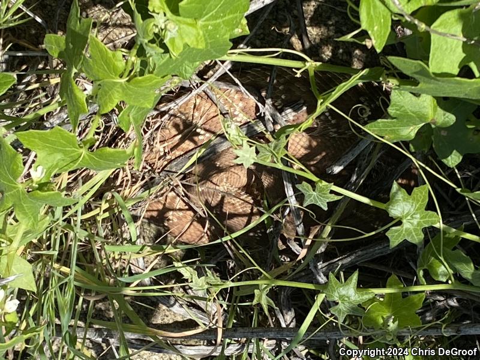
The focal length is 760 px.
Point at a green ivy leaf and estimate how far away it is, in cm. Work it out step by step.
Pixel: (69, 152)
Edges: (18, 138), (124, 164)
Size in the image = √((124 − 18)² + (164 − 138)²) = 109 px
Actual size ≈ 8.4 cm
Depth = focal length × actual size ÷ size in the image = 760 × 8.4 ÷ 109 = 58.6 cm
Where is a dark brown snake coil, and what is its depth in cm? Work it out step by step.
Pixel: (231, 177)
Edges: (145, 215), (372, 84)
Size in the image = √((372 − 145)² + (215 − 84)²) = 262 px
Actual size ≈ 29.7 cm
Depth = focal length × actual size ÷ size in the image = 760 × 29.7 ÷ 262 = 86.2 cm
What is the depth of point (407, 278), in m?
0.827
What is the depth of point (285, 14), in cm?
80.8
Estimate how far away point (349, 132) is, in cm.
81.8
